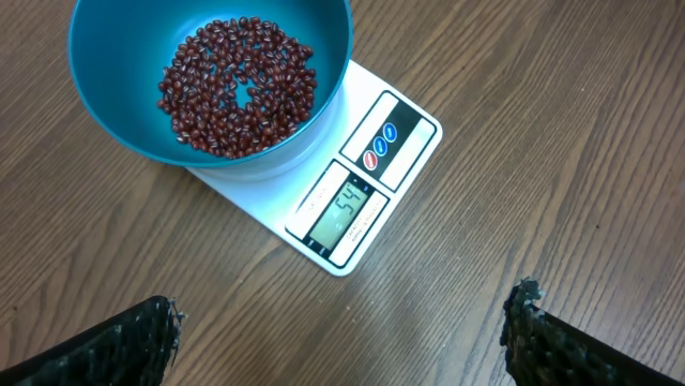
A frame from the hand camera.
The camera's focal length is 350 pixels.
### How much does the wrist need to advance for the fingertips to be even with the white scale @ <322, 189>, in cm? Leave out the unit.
17.3

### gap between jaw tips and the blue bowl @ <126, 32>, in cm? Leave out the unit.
25.0

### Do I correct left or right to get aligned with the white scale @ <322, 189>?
left

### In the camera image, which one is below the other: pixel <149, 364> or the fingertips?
pixel <149, 364>

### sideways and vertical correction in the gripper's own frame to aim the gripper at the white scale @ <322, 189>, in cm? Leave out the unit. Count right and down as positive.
[-1.6, 4.3]

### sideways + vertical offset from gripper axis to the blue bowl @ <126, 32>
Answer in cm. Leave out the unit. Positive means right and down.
[-14.8, -6.8]

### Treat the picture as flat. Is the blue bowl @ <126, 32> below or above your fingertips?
above

